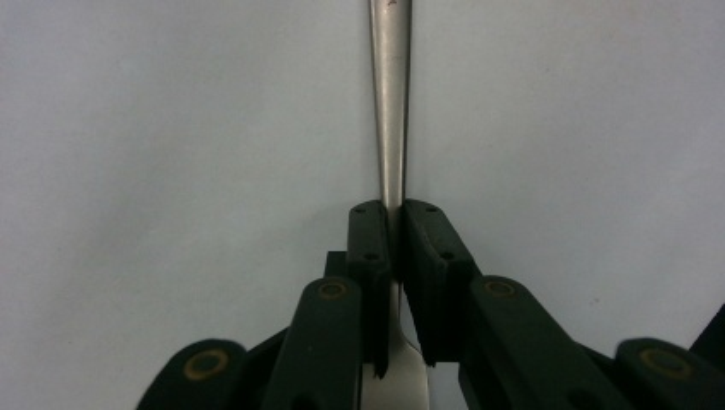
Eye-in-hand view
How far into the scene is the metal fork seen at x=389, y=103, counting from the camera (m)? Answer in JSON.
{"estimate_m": 0.099}
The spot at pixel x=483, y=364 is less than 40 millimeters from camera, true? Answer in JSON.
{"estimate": false}
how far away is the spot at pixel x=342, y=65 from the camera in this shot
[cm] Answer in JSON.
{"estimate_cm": 10.5}
